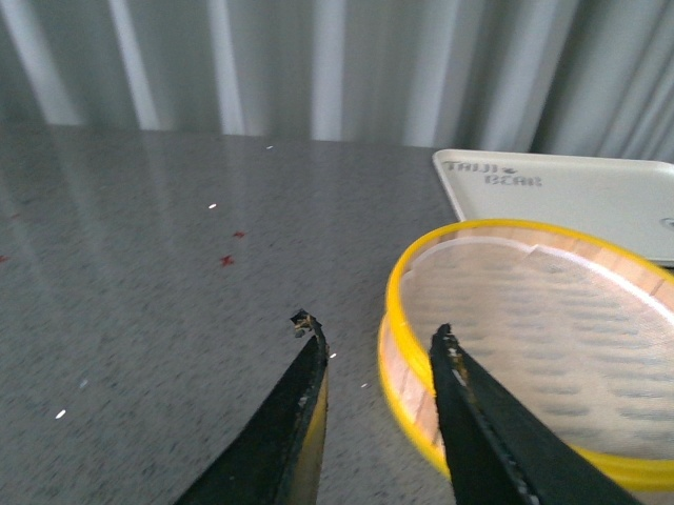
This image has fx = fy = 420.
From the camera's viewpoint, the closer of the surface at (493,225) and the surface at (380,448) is the surface at (380,448).
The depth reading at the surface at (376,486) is 235 millimeters.
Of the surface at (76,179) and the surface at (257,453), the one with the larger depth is the surface at (76,179).
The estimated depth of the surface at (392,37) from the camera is 602 millimeters.
